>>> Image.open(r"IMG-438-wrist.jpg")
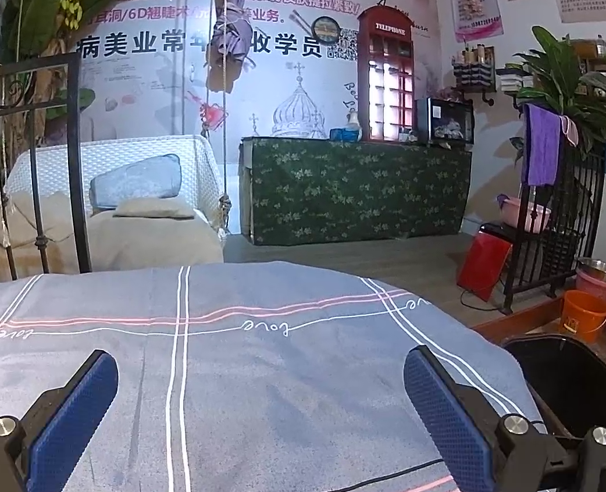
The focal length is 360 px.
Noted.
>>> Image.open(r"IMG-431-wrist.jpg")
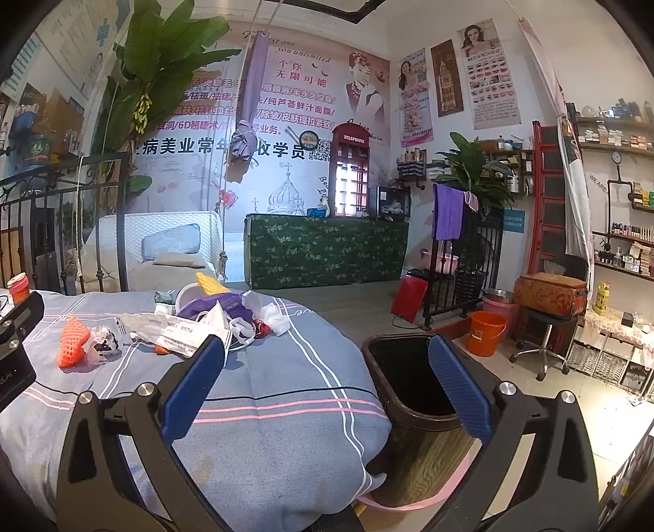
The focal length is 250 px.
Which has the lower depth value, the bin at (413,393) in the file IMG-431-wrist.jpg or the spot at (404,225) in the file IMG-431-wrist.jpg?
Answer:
the bin at (413,393) in the file IMG-431-wrist.jpg
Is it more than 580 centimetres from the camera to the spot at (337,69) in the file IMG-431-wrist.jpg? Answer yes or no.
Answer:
no
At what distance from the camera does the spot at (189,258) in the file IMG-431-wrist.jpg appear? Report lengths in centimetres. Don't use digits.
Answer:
one hundred sixty-one centimetres
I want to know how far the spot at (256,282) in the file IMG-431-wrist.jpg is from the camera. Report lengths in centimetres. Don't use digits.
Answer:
two hundred forty-one centimetres
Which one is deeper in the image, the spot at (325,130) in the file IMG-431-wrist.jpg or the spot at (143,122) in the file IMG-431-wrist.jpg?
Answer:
the spot at (325,130) in the file IMG-431-wrist.jpg
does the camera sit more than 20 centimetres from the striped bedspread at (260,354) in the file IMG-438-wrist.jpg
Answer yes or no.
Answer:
yes
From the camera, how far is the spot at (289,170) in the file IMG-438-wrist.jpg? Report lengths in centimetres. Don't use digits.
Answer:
two hundred thirty-seven centimetres
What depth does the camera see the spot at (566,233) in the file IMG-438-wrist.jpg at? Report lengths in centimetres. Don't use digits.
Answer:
one hundred seventy-six centimetres
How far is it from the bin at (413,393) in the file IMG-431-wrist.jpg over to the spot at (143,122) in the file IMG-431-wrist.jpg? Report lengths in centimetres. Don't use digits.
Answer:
two hundred sixty-six centimetres
